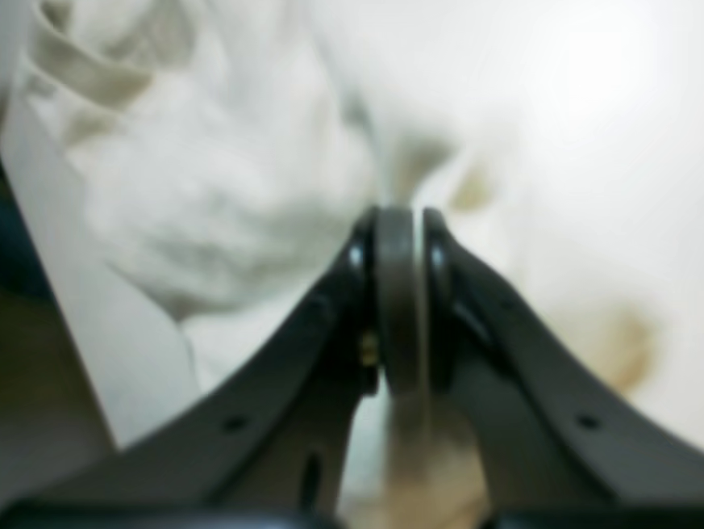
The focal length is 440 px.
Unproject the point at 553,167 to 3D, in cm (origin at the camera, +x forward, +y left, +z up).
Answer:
(14.7, -7.1, 3.4)

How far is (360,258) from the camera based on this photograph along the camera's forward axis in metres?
0.096

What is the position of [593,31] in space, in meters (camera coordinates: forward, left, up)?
(0.144, -0.084, 0.081)

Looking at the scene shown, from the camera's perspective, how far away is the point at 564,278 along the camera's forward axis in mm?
141

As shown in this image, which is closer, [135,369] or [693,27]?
[693,27]

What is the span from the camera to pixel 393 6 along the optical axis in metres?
0.188

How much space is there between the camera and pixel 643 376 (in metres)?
0.127

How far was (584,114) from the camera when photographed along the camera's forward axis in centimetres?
14.4

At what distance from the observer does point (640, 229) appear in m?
0.132

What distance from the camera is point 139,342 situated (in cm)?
24.5

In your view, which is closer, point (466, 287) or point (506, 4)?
point (466, 287)

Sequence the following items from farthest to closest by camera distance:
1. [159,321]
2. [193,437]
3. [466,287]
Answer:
[159,321] → [466,287] → [193,437]

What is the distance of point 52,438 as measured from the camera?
148.7 cm

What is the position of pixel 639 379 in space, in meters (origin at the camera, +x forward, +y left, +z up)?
(0.127, -0.091, -0.036)

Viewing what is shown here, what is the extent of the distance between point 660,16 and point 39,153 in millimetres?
355

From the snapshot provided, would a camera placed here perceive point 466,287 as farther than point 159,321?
No

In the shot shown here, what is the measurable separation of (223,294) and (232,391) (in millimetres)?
99

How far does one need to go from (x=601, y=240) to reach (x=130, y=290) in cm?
23.1

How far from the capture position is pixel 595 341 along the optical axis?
0.133 metres

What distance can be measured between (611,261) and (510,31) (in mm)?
93

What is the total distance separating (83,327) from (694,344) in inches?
11.61

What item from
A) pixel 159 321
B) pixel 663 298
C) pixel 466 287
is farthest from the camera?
pixel 159 321
